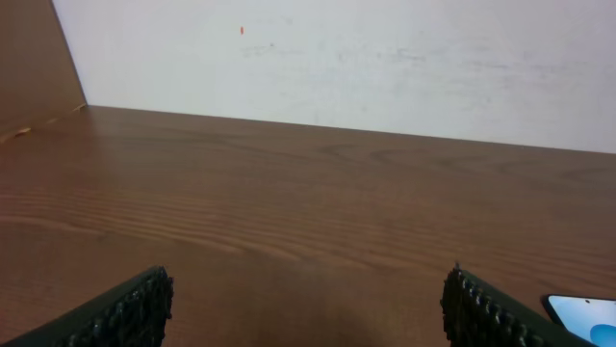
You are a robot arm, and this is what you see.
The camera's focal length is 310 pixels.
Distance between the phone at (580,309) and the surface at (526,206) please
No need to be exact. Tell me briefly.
Around 17 cm, point to point.

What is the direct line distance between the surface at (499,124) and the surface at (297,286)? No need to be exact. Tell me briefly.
Estimated: 50 cm.

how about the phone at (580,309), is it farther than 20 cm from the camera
yes

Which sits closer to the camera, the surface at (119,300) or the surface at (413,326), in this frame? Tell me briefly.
The surface at (119,300) is in front.

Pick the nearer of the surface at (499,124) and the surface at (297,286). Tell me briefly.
It's the surface at (297,286).

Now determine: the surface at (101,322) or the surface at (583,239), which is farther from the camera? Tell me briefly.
The surface at (583,239), it's more distant.

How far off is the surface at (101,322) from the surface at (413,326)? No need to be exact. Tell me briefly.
About 26 cm apart.

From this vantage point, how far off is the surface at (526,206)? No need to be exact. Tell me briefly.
42 cm from the camera.

